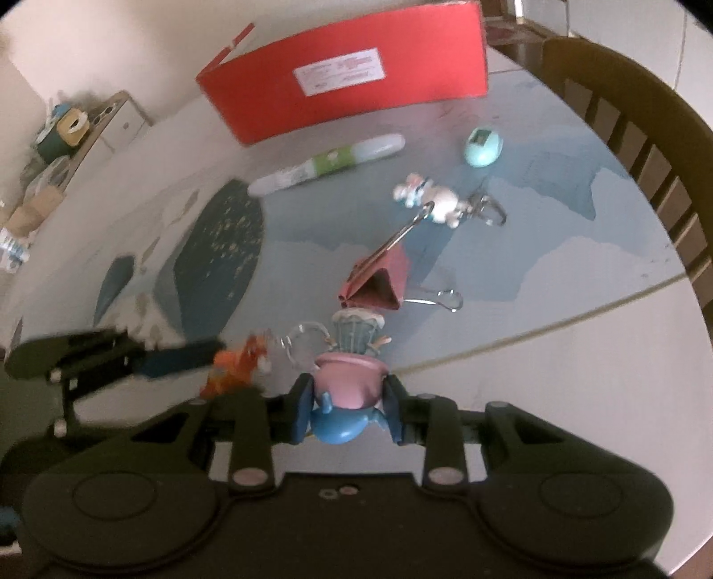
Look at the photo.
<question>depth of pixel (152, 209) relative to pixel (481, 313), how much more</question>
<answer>by 178 mm</answer>
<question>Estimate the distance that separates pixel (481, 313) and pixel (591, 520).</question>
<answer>They're about 150 mm apart.</answer>
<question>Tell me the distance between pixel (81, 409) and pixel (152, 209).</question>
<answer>My estimate is 254 mm.</answer>
